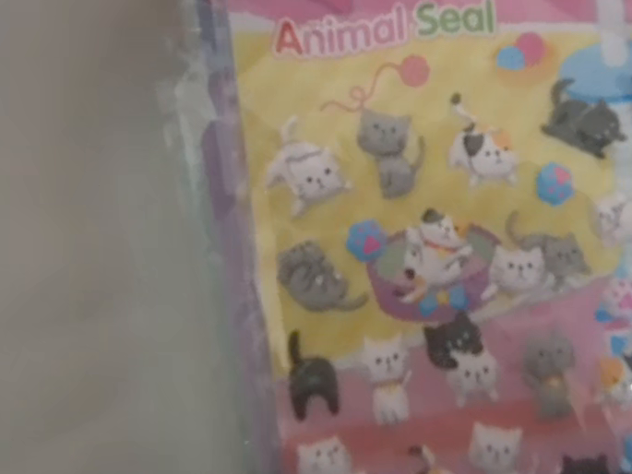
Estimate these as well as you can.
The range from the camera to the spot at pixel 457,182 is ninety-one millimetres.
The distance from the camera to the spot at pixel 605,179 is eighty-eight millimetres.
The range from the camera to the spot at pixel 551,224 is ninety millimetres.
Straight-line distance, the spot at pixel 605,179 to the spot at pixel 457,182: twenty-three millimetres.
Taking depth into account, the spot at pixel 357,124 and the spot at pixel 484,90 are twenty millimetres apart.
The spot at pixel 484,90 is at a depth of eighty-nine millimetres.
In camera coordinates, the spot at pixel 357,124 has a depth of ninety-two millimetres.
